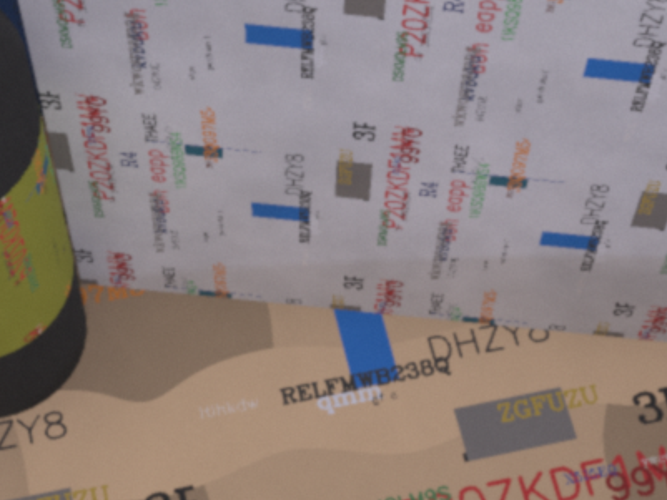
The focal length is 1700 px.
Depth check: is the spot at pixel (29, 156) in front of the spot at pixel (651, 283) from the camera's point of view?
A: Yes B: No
A

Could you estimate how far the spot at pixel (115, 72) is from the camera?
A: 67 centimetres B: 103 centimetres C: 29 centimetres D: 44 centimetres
D

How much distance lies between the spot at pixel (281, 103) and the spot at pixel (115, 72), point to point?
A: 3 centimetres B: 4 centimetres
B

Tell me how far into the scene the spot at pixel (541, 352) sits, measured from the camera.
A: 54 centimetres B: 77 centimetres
A

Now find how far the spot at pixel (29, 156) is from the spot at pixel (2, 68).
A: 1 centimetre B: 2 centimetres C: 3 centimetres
C

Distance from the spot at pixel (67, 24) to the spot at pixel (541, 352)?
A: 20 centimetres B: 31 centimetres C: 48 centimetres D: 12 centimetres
A

